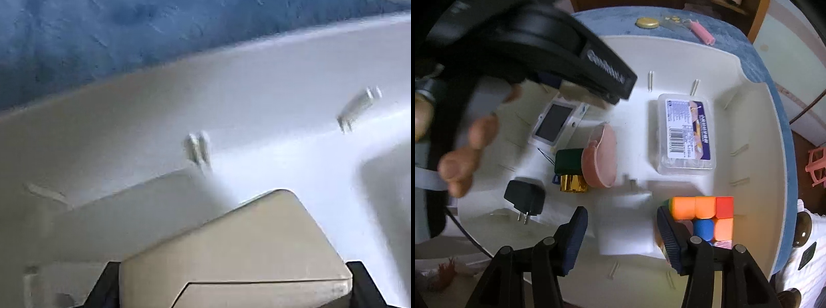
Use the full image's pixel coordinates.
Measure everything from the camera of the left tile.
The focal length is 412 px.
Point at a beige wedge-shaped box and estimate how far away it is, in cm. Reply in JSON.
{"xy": [230, 267], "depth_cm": 9.8}
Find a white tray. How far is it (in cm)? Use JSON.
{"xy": [164, 80], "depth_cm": 8.0}
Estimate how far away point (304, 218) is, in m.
0.105
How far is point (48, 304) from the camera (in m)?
0.125
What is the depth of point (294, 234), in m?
0.103
